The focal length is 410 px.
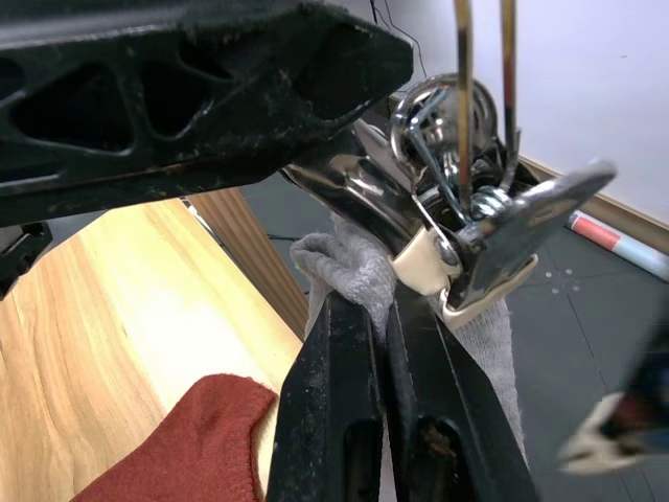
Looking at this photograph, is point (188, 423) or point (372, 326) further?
point (188, 423)

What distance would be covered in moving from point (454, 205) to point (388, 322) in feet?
0.09

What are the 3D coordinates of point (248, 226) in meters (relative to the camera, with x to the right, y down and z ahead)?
(-0.093, -0.023, 0.442)

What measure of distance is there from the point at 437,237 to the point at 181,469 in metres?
0.25

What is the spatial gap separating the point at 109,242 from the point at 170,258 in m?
0.09

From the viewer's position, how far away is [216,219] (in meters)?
0.42

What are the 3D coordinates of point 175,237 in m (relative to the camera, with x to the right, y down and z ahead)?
(-0.156, -0.009, 0.399)

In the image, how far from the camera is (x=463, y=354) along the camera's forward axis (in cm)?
6.7

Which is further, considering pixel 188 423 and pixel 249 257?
pixel 249 257

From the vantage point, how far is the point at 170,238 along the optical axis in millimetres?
400

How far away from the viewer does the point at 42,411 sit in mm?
317

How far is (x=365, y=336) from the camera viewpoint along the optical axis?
0.229 ft

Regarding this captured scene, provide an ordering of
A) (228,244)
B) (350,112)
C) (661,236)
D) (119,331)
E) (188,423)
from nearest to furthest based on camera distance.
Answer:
1. (350,112)
2. (188,423)
3. (119,331)
4. (228,244)
5. (661,236)

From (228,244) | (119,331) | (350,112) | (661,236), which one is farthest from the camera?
(661,236)

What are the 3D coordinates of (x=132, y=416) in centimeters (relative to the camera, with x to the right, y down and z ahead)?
(-14.6, 12.3, 29.3)

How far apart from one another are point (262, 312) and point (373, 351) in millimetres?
259

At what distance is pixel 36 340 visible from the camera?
0.37 m

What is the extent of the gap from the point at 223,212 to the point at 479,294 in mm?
363

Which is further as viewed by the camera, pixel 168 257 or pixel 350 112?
pixel 168 257

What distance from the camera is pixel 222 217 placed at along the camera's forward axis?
419 mm

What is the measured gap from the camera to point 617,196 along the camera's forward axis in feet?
3.04

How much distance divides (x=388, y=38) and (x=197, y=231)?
14.28 inches

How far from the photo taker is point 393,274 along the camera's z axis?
8.2cm
